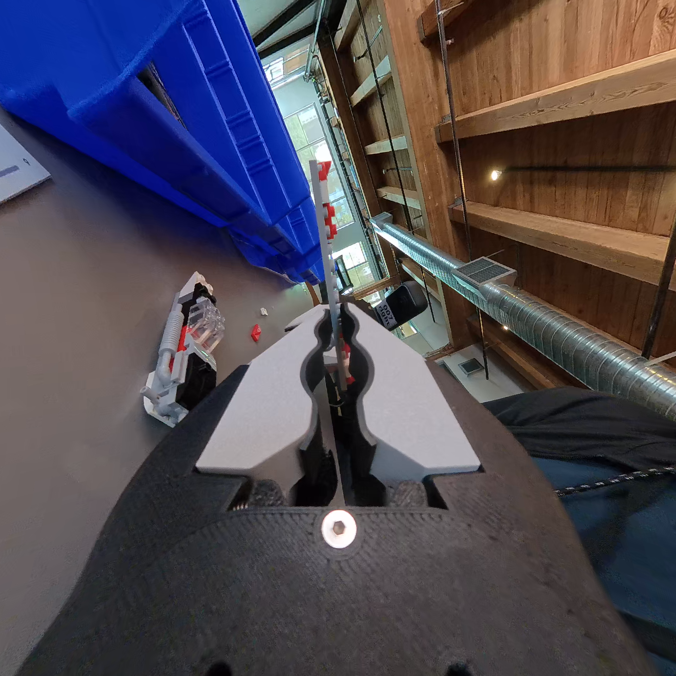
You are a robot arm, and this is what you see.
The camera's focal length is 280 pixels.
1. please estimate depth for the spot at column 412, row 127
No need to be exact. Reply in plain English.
Maybe 14 feet.
